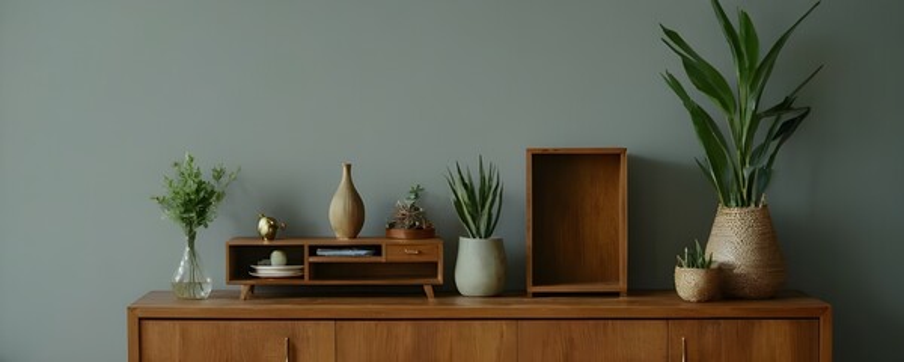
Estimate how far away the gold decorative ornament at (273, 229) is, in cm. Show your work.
Edge pixels: (256, 227), (285, 227)
True size ≈ 9.6 cm
Size in the image = 285 − 256 = 29 px
Focal length ≈ 1020 px
Distance from the camera = focal length × true size ÷ size in the image = 1020 × 9.6 ÷ 29 = 337.7 cm
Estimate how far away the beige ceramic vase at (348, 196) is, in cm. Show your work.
Edge pixels: (346, 162), (346, 239)
True size ≈ 25.6 cm
Size in the image = 239 − 162 = 77 px
Distance from the camera = focal length × true size ÷ size in the image = 1020 × 25.6 ÷ 77 = 339.1 cm
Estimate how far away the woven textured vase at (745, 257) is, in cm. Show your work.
Edge pixels: (745, 207), (745, 298)
True size ≈ 29.6 cm
Size in the image = 298 − 207 = 91 px
Distance from the camera = focal length × true size ÷ size in the image = 1020 × 29.6 ÷ 91 = 331.8 cm
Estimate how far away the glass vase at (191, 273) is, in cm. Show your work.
Edge pixels: (188, 240), (188, 299)
True size ≈ 19.6 cm
Size in the image = 299 − 240 = 59 px
Distance from the camera = focal length × true size ÷ size in the image = 1020 × 19.6 ÷ 59 = 338.8 cm
